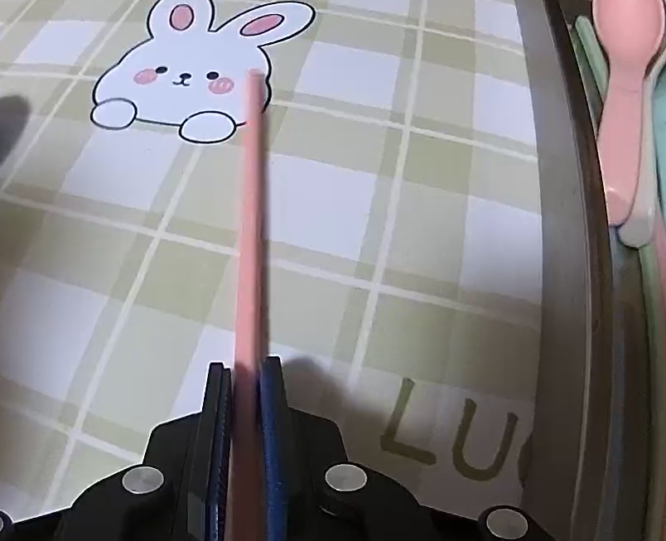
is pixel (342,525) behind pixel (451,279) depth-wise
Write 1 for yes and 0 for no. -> 0
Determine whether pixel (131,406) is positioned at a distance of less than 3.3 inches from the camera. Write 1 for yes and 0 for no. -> 0
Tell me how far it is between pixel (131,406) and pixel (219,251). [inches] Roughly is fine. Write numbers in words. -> two inches
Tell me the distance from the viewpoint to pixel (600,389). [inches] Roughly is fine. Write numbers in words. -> four inches
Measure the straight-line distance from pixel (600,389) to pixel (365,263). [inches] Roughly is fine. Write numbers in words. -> three inches
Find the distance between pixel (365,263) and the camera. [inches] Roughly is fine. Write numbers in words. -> six inches
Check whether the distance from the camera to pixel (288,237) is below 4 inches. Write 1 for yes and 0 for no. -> 0
